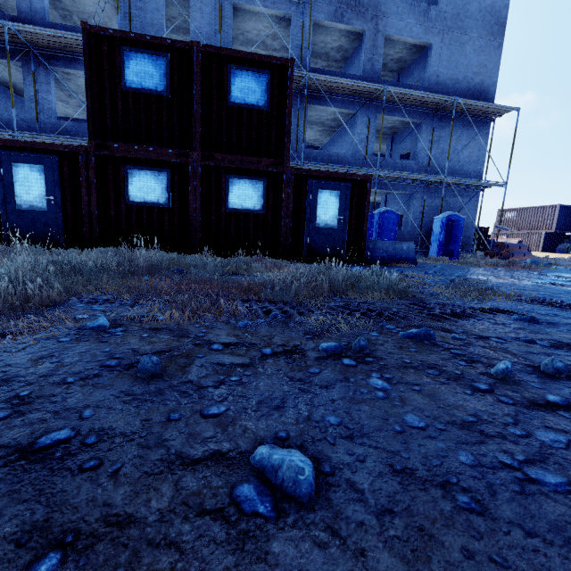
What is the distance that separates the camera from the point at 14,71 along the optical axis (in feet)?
47.0

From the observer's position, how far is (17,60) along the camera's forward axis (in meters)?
12.6

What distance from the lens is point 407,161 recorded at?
16734 mm

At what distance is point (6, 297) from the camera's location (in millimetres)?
2305

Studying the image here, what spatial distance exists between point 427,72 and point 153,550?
71.4 feet

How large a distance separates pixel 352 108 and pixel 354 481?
18338mm

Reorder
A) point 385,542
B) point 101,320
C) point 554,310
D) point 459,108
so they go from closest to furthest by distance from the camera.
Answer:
point 385,542 < point 101,320 < point 554,310 < point 459,108

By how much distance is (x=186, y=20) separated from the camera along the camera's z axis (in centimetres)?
1577

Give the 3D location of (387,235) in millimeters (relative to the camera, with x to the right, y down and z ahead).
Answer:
(5088, -2510, 14219)

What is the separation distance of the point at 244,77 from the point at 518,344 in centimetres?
815

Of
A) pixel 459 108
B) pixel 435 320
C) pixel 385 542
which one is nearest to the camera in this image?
pixel 385 542

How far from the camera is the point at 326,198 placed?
817cm

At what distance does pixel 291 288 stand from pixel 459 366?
1.92 meters

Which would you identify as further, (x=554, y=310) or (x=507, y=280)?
(x=507, y=280)

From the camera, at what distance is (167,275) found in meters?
4.42

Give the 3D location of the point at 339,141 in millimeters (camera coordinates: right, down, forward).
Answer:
(3699, -9873, 19562)

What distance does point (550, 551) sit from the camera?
67 cm

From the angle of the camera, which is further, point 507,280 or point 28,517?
point 507,280

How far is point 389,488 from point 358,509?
0.42ft

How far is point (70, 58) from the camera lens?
1291 cm

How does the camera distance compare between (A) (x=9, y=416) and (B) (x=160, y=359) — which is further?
(B) (x=160, y=359)

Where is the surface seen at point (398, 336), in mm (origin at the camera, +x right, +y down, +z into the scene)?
(849, 386, 2146)

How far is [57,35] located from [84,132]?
3.50 m
